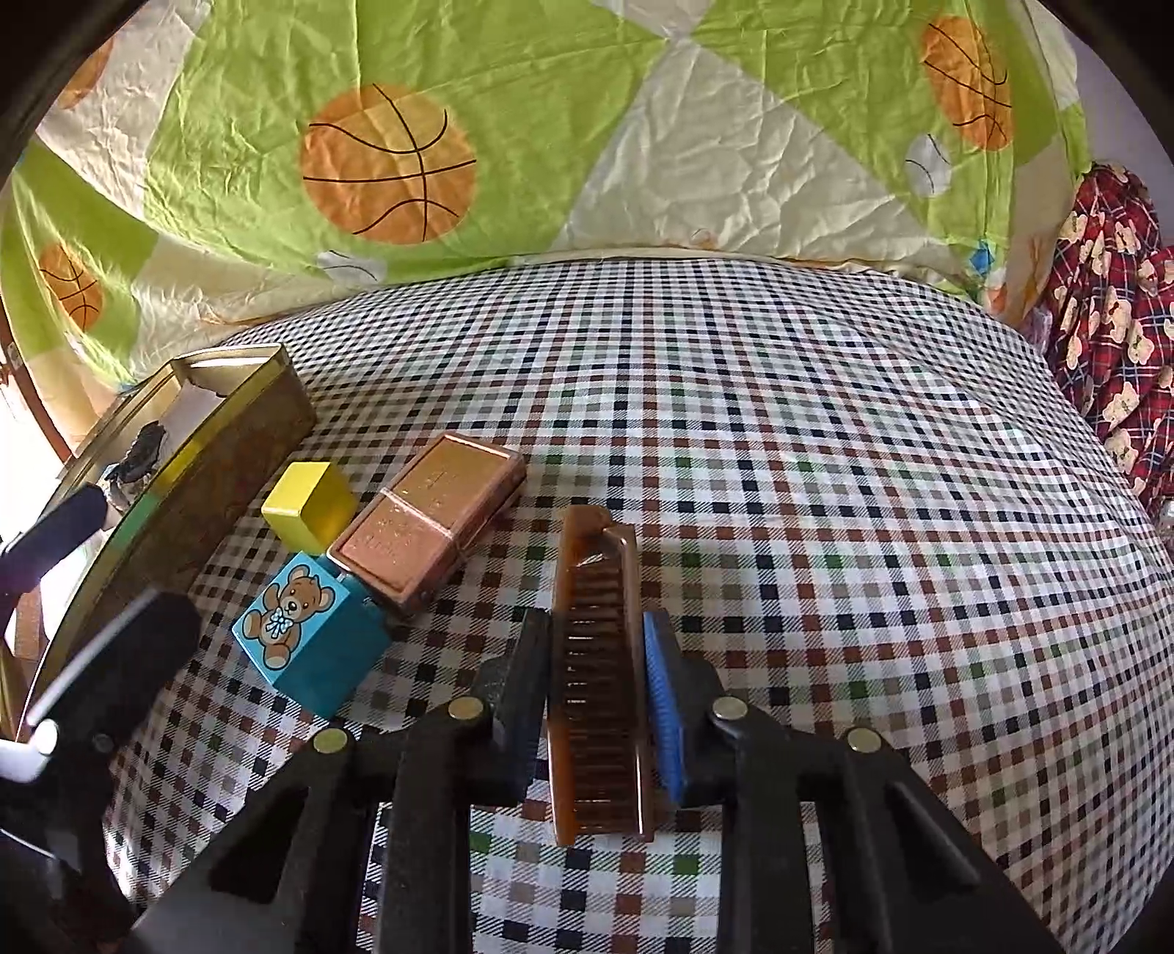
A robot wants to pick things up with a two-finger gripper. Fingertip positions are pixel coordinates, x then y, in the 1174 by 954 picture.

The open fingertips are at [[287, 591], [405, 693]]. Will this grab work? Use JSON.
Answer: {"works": true}

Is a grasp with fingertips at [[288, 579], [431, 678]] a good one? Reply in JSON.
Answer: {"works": true}

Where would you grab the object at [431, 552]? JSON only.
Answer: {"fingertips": [[396, 469], [478, 614]]}

